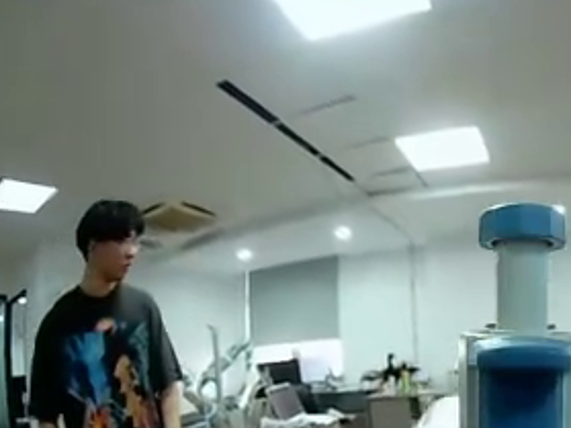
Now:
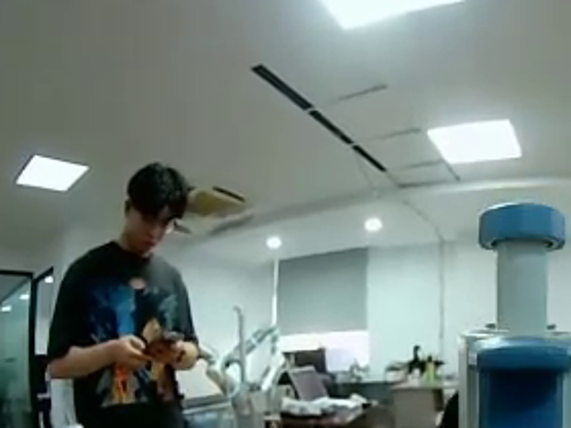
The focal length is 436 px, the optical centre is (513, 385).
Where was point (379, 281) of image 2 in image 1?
[351, 289]
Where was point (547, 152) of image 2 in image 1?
[515, 156]
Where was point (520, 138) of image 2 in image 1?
[488, 143]
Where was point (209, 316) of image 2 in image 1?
[183, 334]
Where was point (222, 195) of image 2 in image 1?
[191, 210]
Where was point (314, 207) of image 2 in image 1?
[283, 218]
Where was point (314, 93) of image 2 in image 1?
[280, 106]
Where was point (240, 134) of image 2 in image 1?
[207, 149]
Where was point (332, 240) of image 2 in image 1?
[302, 250]
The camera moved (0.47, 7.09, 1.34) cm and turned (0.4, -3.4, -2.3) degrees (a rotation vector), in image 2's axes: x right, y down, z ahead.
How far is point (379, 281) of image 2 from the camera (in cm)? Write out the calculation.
Match in image 1: (351, 289)
Lens distortion: too large to triangulate
Depth by eye ≈ 551.0 cm
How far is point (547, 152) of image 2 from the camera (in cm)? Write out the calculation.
Match in image 1: (515, 156)
Lens distortion: too large to triangulate
Depth by eye ≈ 310.5 cm
